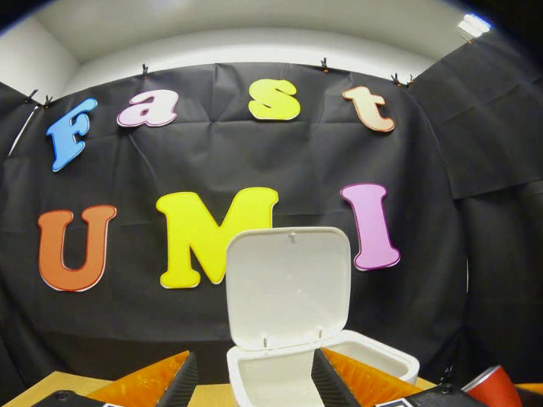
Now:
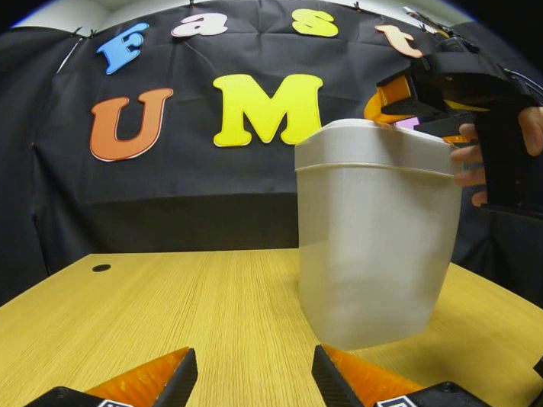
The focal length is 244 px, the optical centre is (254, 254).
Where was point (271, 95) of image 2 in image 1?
[219, 222]
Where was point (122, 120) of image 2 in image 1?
[67, 242]
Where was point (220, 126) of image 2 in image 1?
[166, 264]
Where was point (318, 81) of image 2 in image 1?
[273, 196]
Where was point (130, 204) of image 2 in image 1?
[84, 340]
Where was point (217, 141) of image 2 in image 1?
[164, 282]
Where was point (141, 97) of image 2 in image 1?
[84, 214]
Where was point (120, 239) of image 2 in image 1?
[81, 369]
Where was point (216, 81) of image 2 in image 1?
[159, 202]
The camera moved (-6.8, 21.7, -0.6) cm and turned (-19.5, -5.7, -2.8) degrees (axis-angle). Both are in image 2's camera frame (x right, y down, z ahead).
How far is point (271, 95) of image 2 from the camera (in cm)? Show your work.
Same point in image 1: (219, 222)
Lens distortion: too large to triangulate
Depth ~ 57.2 cm
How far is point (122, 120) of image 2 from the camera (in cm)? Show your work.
Same point in image 1: (67, 242)
Lens distortion: too large to triangulate
Depth ~ 56.9 cm
